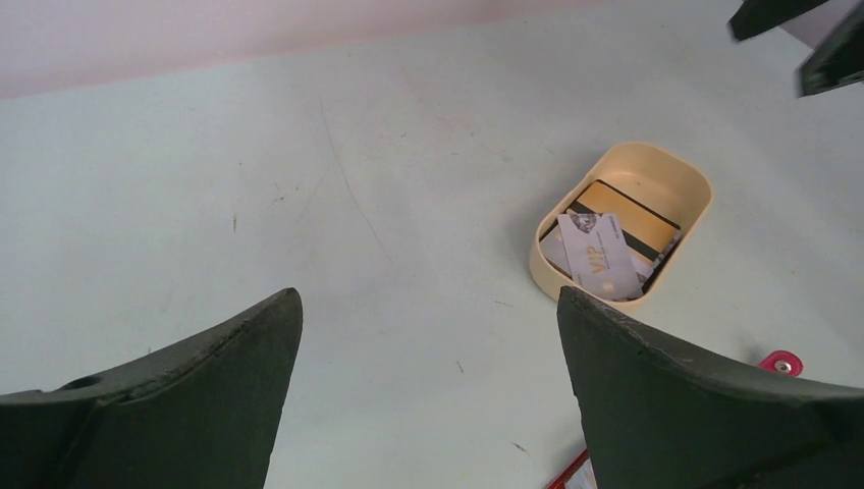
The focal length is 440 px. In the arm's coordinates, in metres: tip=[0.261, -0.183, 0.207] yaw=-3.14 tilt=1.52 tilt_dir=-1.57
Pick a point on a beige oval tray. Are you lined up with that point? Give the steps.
Beige oval tray: pixel (649, 173)
Going straight down, the gripper lands at: (424, 438)
Gap right in the image ≈ 0.221 m
Gap up in the image ≈ 0.242 m
Image right, in the arm's axes = (cos(yaw), sin(yaw)) = (cos(-3.14), sin(-3.14)) = (-1.000, -0.002)
Image up, in the arm's axes = (-sin(yaw), cos(yaw)) = (0.002, -1.000)
Move = gap right × image right + gap up × image up = 0.221 × (-1.000, -0.002) + 0.242 × (0.002, -1.000) = (-0.221, -0.242) m
Goal = tip + move = (0.261, -0.183) + (-0.221, -0.242) = (0.040, -0.425) m
Length of the move = √((-0.221)² + (-0.242)²) = 0.328 m
Lined up (within 0.02 m)? 0.328 ≥ 0.02, so no
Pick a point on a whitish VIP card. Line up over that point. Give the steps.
Whitish VIP card: pixel (604, 275)
Going straight down, the gripper lands at: (424, 438)
Gap right in the image ≈ 0.145 m
Gap up in the image ≈ 0.118 m
Image right, in the arm's axes = (cos(yaw), sin(yaw)) = (cos(-3.14), sin(-3.14)) = (-1.000, -0.002)
Image up, in the arm's axes = (-sin(yaw), cos(yaw)) = (0.002, -1.000)
Move = gap right × image right + gap up × image up = 0.145 × (-1.000, -0.002) + 0.118 × (0.002, -1.000) = (-0.145, -0.118) m
Goal = tip + move = (0.261, -0.183) + (-0.145, -0.118) = (0.116, -0.301) m
Length of the move = √((-0.145)² + (-0.118)²) = 0.187 m
Already lined up (within 0.02 m)? 0.187 ≥ 0.02, so no
